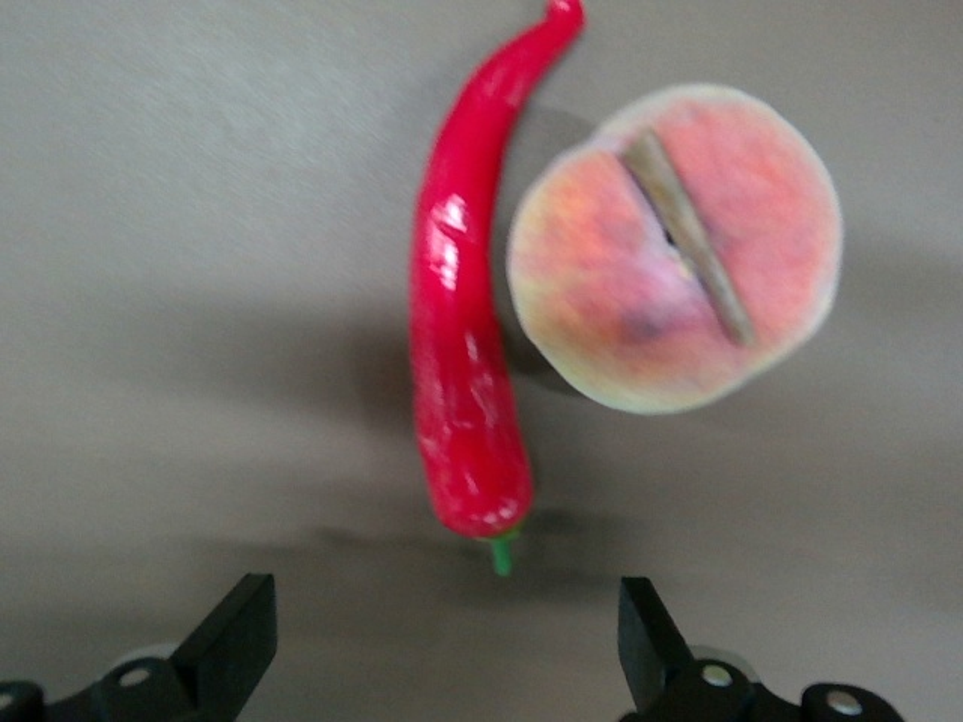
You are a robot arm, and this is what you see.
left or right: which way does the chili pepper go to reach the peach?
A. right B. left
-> A
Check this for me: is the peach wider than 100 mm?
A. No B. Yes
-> A
